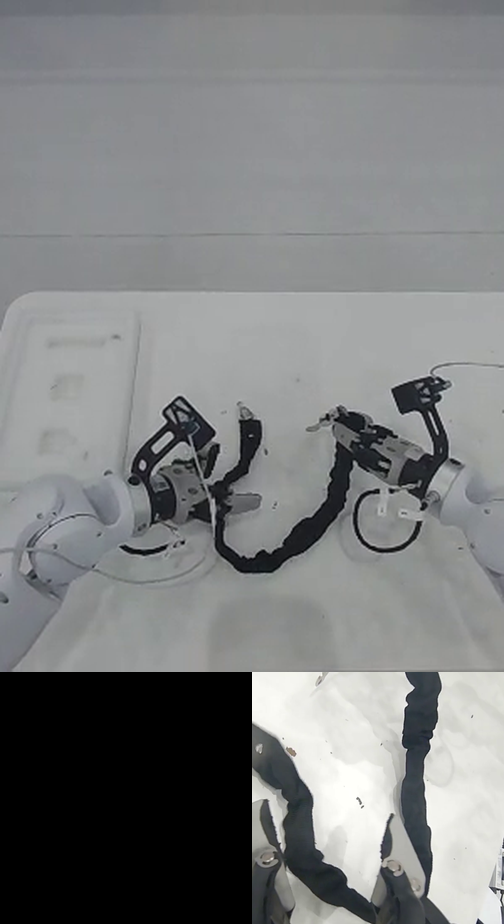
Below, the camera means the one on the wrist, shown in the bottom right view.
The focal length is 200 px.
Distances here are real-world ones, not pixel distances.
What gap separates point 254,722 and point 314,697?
0.232ft

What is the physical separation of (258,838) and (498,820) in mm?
344

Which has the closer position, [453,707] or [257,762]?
[257,762]

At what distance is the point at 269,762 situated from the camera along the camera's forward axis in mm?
147

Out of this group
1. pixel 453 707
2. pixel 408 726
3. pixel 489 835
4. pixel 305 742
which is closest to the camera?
pixel 305 742

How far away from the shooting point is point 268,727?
16.7 centimetres

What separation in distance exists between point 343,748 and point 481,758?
241 mm

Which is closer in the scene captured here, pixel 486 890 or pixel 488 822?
pixel 486 890

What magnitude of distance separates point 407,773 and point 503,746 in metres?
0.263

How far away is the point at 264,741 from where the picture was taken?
0.489 ft

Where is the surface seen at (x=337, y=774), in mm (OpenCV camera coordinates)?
(-39, -23, 194)

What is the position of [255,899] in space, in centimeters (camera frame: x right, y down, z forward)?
(-4.4, 3.7, 6.1)

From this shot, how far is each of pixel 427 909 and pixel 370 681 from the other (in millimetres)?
258

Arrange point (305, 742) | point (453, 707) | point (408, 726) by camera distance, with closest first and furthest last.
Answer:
point (305, 742)
point (408, 726)
point (453, 707)

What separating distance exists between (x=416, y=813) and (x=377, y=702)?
141mm

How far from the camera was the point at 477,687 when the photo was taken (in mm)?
405

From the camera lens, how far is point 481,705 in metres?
0.392

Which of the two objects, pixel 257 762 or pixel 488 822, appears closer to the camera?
pixel 257 762

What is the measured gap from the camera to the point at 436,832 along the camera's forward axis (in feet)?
0.820

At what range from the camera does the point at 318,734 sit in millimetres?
194

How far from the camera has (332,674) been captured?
0.738ft

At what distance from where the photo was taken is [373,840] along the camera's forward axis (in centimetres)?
19.8

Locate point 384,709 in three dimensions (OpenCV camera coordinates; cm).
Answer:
(0.8, -10.6, 25.5)
